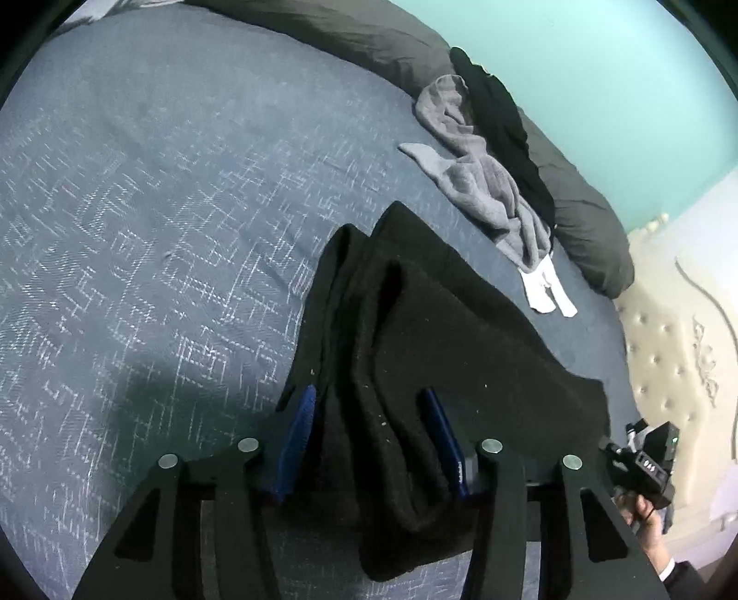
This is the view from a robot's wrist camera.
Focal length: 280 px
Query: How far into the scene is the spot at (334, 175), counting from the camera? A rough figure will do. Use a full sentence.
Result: The camera sees the spot at (334, 175) at a depth of 9 inches.
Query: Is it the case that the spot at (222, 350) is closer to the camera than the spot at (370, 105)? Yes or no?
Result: yes
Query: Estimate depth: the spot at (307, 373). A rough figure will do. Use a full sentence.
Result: The z-distance from the camera to the spot at (307, 373) is 5 inches.
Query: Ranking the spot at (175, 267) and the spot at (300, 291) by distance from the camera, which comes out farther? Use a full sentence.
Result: Of the spot at (175, 267) and the spot at (300, 291), the camera is farther from the spot at (300, 291).
